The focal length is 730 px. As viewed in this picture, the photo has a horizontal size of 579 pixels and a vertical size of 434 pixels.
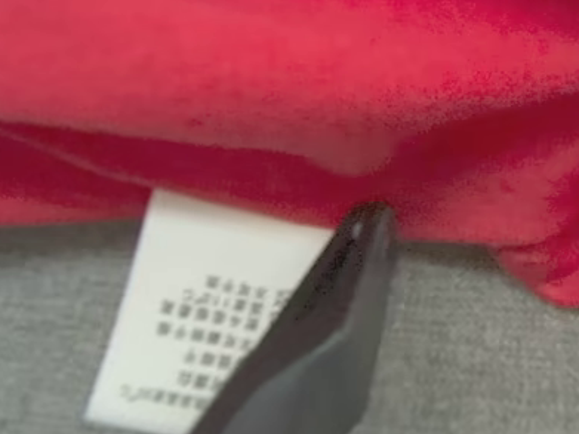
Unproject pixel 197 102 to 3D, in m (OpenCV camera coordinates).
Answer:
(-0.010, -0.013, 0.092)

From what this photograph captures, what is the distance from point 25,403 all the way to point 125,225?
0.029 m

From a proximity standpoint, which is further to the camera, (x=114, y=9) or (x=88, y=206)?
(x=88, y=206)

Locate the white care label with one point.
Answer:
(203, 307)

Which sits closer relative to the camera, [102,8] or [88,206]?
[102,8]

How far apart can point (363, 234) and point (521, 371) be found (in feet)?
0.095

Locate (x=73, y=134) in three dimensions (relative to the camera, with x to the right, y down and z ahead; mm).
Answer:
(-28, -12, 111)

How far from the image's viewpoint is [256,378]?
0.082 meters

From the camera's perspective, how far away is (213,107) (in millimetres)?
92

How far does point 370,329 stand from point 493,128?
2.9cm

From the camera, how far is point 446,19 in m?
0.083

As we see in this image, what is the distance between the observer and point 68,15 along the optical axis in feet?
0.311

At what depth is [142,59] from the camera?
0.092 meters

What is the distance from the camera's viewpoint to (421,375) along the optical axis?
10.3 cm

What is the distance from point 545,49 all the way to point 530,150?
0.017 metres

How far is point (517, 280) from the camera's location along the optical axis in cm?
10.4

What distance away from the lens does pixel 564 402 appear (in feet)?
0.311
